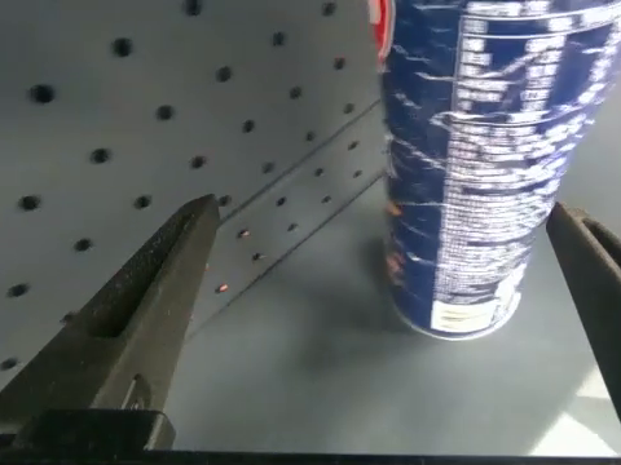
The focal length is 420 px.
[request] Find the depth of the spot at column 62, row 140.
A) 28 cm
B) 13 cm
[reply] B
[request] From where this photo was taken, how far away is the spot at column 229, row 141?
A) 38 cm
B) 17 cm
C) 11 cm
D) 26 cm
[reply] B
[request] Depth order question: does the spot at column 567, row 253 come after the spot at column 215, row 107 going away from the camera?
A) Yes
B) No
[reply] B
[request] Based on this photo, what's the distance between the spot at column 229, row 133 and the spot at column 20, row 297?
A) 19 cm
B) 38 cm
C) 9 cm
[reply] C
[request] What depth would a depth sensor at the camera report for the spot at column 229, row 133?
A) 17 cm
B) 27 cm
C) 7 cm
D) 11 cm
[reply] A
